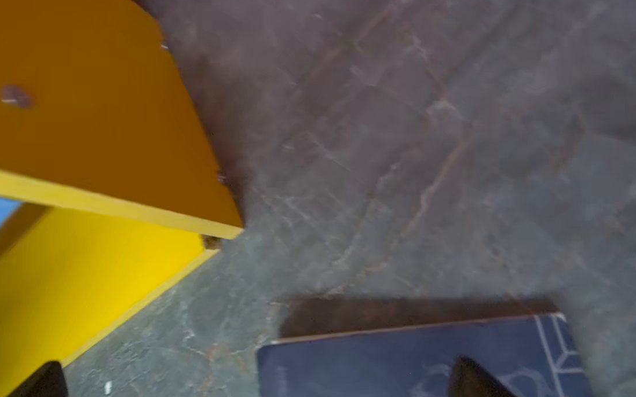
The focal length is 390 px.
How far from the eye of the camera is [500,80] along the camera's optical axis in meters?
0.202

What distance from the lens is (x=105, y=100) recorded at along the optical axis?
0.177 meters

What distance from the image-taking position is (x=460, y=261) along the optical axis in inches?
7.69

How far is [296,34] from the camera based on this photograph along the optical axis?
25.2 cm

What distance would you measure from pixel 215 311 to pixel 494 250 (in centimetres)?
15.5

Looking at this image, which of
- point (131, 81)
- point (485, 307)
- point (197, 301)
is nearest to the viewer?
point (485, 307)

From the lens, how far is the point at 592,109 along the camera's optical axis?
7.34 inches

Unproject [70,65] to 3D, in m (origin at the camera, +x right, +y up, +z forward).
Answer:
(-0.118, 0.060, 0.166)

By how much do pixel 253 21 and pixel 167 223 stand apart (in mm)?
158

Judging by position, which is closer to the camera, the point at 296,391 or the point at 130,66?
the point at 296,391

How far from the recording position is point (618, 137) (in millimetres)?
182

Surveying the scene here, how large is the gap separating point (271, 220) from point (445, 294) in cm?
9.8

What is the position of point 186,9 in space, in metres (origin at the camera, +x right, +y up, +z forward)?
(-0.109, 0.147, 0.298)

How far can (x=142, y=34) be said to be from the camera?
0.263 meters

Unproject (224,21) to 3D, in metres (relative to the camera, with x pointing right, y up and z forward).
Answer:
(-0.071, 0.126, 0.279)

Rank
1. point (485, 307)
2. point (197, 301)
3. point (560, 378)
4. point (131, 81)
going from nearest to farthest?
point (560, 378), point (485, 307), point (131, 81), point (197, 301)

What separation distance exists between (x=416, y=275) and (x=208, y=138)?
157 mm

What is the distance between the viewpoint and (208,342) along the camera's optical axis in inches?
9.38

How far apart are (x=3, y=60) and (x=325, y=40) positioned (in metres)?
0.175

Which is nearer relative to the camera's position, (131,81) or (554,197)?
(554,197)

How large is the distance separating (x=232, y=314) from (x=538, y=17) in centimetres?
21.7

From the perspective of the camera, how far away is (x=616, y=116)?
183 mm

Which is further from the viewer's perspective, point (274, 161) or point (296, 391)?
point (274, 161)
